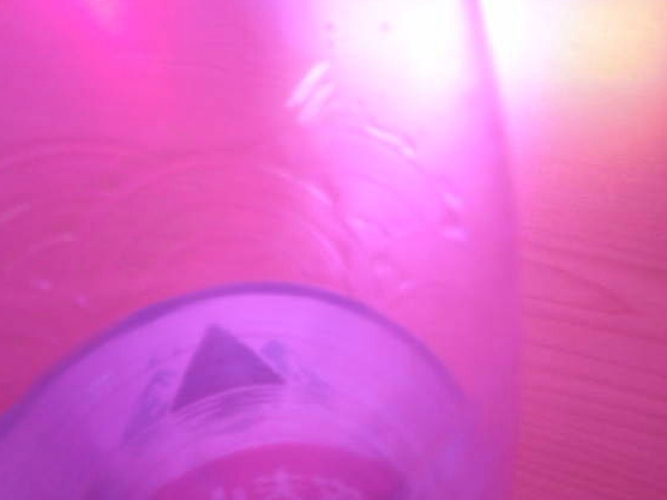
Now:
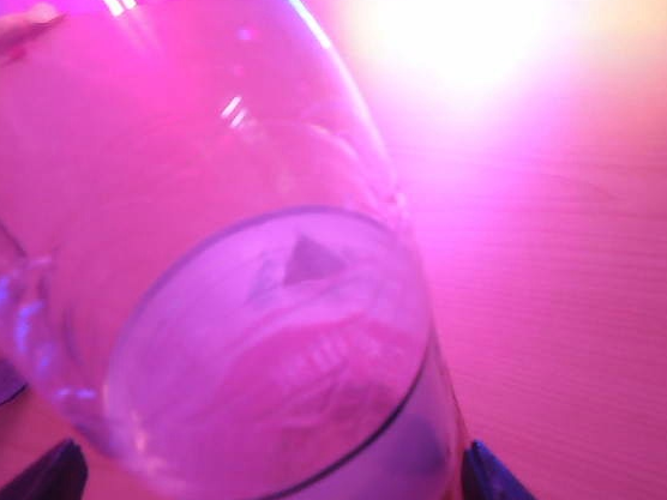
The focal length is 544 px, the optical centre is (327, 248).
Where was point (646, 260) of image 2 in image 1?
out of view
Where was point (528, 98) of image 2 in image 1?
[527, 161]
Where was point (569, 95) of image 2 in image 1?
[575, 163]
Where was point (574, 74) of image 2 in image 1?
[580, 137]
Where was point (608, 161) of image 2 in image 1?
[623, 258]
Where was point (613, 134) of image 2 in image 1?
[628, 222]
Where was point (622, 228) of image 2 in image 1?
[641, 355]
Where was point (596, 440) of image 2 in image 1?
out of view
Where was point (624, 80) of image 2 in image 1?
[639, 153]
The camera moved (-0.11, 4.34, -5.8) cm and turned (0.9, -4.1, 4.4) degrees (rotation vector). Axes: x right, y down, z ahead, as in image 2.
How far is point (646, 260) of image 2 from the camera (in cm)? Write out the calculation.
In image 1: out of view, so can't triangulate
Depth ≈ 23.9 cm
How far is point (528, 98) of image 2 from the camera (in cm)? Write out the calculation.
In image 1: (527, 161)
Lens distortion: small
Without the rotation = (527, 161) rotated by (-0.9, 4.1, -4.4) degrees = (565, 150)
Disparity in y = 150 - 98 = 52 px
Pixels from centre = 150 - 248 = -98 px
Depth = (focal length * move down - pixels from centre * move ahead) / disparity = (544 * 4.34 - (-98) * (-5.8)) / 52 = (2360.96 - 568.4) / 52 = 1792.56 / 52 = 34.5 cm
